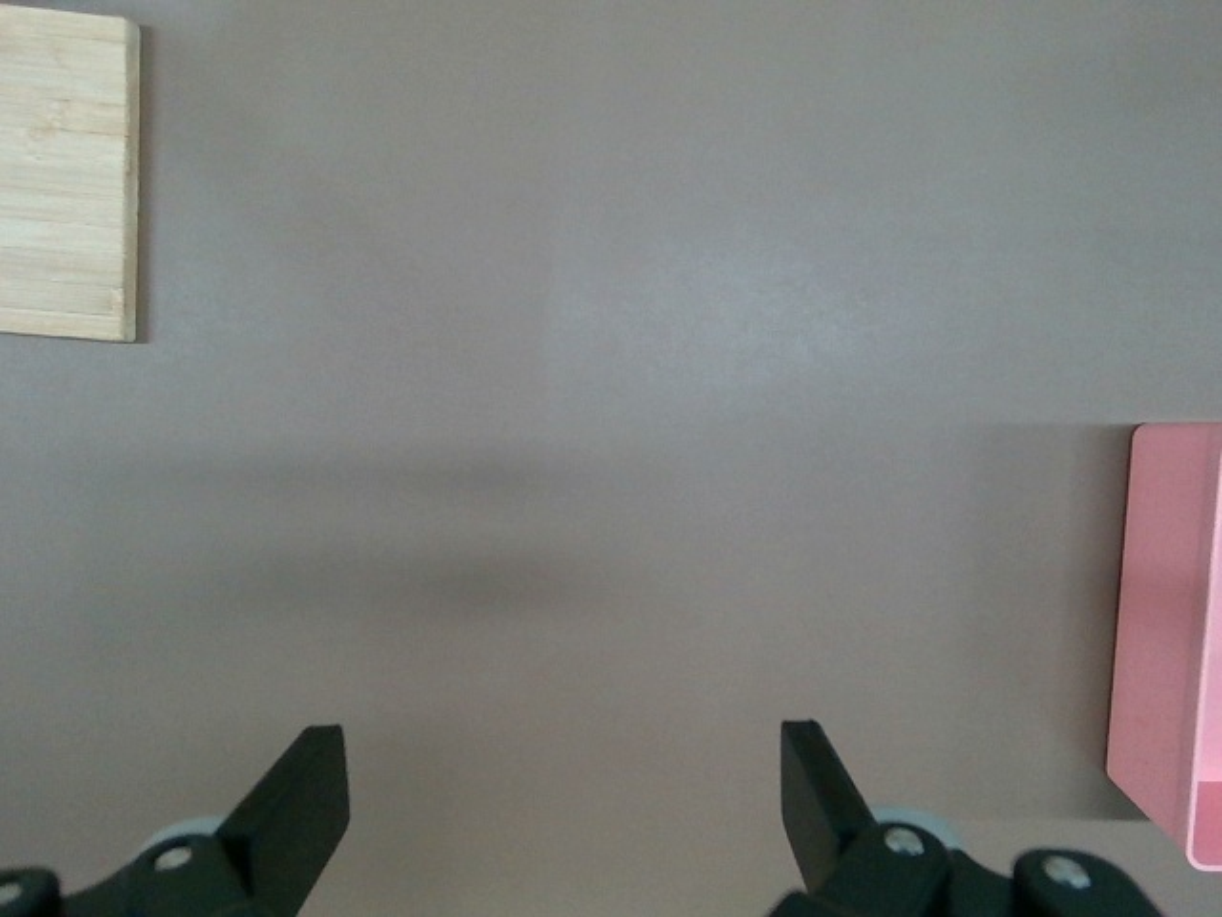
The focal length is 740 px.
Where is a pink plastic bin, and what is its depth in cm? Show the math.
Location: (1165, 736)
Edge pixels: (1164, 425), (1164, 830)
Apparent size = 830 − 425 = 405 px
Real size ≈ 30.0 cm
Distance from the camera = focal length × real size / apparent size = 740 × 30.0 / 405 = 54.8 cm
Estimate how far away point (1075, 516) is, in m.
0.59
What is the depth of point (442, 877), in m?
0.63
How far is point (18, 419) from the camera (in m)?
0.58
